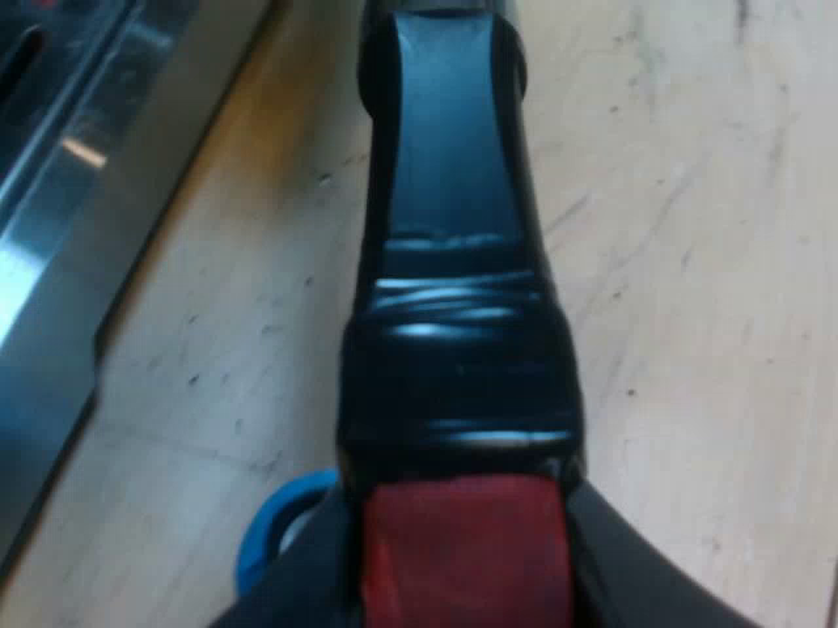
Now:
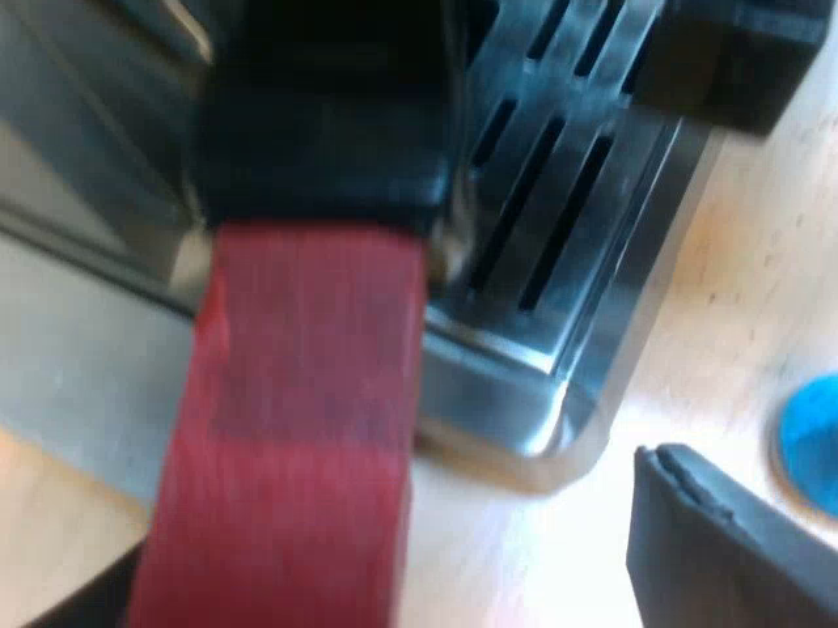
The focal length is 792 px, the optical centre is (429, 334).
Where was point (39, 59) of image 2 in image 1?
out of view
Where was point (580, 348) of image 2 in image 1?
out of view
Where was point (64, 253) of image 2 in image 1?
out of view
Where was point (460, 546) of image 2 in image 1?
out of view
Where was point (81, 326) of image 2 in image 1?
out of view
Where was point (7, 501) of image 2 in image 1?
out of view
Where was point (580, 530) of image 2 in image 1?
out of view
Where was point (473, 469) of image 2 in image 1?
out of view
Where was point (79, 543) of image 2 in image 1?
out of view
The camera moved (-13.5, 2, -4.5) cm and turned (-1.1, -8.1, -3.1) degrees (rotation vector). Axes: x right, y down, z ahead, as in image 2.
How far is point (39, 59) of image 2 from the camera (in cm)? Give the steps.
Match in image 1: out of view, so can't triangulate
Depth ≈ 16.2 cm
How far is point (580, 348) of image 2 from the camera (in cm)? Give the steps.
Match in image 1: out of view, so can't triangulate
Depth ≈ 21.8 cm
